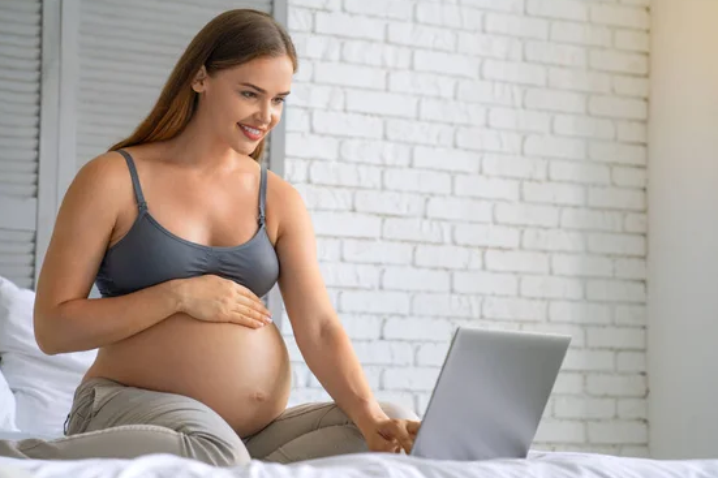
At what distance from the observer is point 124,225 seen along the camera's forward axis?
2.07m

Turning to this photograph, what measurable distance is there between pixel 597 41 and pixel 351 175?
4.21 ft

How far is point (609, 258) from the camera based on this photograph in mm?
4723

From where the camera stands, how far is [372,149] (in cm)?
435

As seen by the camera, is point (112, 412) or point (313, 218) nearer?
point (112, 412)

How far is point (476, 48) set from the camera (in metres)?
4.54

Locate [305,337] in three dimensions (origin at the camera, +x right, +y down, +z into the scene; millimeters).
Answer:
(-107, 198, 2236)

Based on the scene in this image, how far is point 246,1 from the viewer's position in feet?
13.5

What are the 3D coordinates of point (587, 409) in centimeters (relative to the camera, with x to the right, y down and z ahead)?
(95, 71, 463)

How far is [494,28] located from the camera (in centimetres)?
457

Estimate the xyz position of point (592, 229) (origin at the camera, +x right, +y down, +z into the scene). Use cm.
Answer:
(98, -4, 470)

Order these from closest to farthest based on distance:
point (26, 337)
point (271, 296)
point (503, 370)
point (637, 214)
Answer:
point (503, 370) < point (26, 337) < point (271, 296) < point (637, 214)

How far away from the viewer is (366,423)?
2002 mm

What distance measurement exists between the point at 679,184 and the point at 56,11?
101 inches

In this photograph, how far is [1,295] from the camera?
135 inches

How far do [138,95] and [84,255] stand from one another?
2.01 metres

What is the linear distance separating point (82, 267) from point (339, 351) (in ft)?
1.70

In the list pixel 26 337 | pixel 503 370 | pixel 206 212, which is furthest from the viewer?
pixel 26 337

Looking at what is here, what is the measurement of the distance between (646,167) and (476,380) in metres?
3.30

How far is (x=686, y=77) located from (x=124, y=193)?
3.17 metres

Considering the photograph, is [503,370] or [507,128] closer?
[503,370]

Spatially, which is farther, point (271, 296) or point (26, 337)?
point (271, 296)

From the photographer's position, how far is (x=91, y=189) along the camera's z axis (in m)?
2.04
